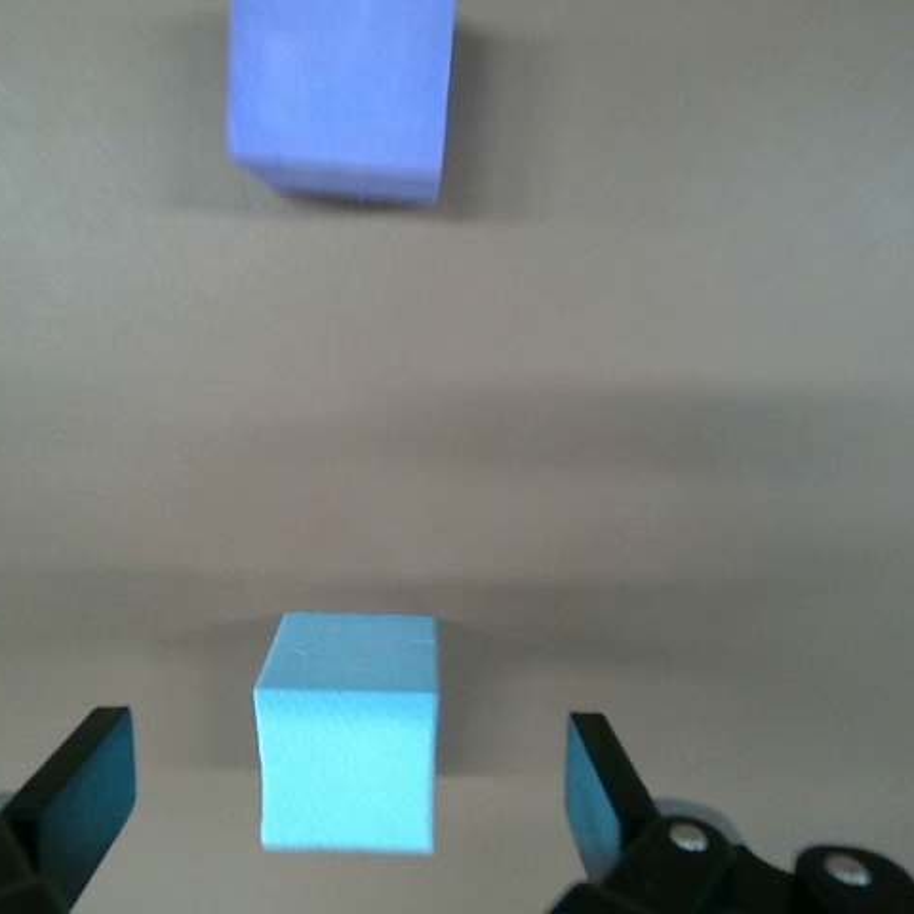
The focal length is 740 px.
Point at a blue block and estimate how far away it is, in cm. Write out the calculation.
Location: (345, 694)
Endpoints: (345, 614), (345, 850)
Size in pixels = 850 - 614 = 236 px
True size ≈ 8.3 cm
Distance = focal length * true size / size in pixels = 740 * 8.3 / 236 = 26.0 cm
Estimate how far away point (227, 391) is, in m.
0.28
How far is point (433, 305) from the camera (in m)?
0.27
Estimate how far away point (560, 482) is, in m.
0.29
